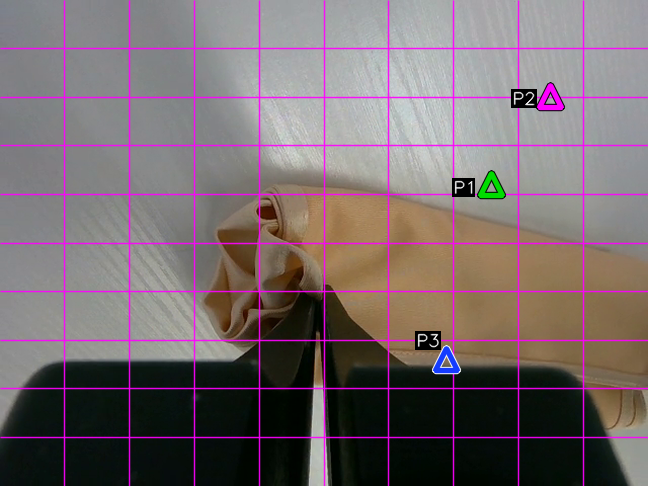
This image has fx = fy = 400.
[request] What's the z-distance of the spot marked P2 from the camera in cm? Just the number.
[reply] 15.7
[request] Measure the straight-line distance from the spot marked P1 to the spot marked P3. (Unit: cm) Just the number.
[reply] 8.0
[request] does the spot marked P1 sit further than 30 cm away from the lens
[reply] No
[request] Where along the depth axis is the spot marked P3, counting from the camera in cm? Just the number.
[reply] 18.0
